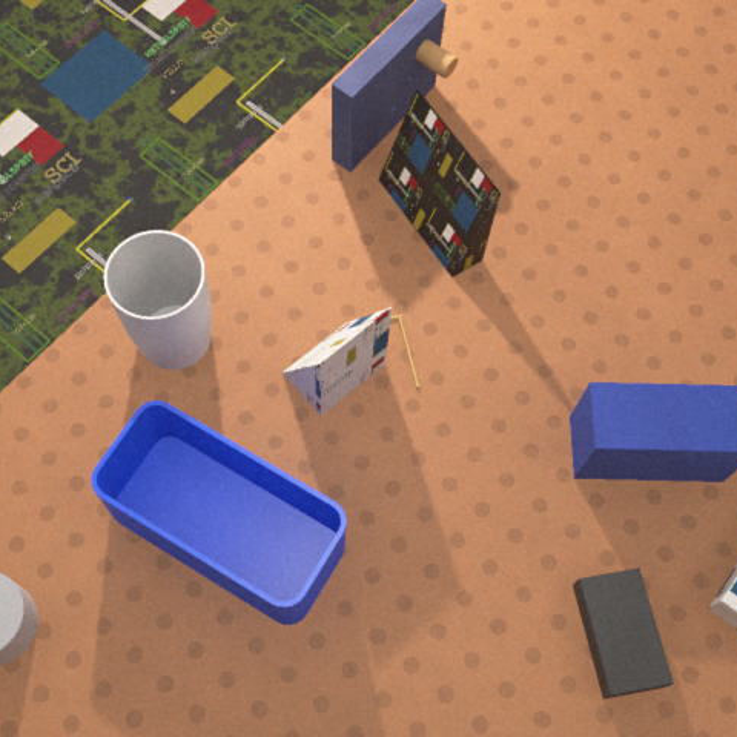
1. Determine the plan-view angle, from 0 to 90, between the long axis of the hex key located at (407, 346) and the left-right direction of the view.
around 77°
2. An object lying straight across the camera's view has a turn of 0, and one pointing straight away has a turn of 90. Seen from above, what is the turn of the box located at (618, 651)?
around 79°
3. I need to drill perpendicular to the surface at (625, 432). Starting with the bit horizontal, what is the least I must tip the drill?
around 90°
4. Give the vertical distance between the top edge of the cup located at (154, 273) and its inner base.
around 4.2 inches
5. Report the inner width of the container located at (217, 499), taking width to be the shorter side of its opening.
around 3.0 inches
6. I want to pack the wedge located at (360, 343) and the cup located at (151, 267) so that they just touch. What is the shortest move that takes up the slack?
around 2.5 inches
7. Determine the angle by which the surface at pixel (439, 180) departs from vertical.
around 17°
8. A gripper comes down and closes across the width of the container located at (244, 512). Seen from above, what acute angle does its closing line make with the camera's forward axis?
around 30°
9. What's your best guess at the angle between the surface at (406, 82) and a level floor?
around 90°
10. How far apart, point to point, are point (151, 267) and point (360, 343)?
around 7.1 inches
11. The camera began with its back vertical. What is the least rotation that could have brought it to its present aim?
around 67°
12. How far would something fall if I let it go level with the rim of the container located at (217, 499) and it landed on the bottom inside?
around 2.7 inches
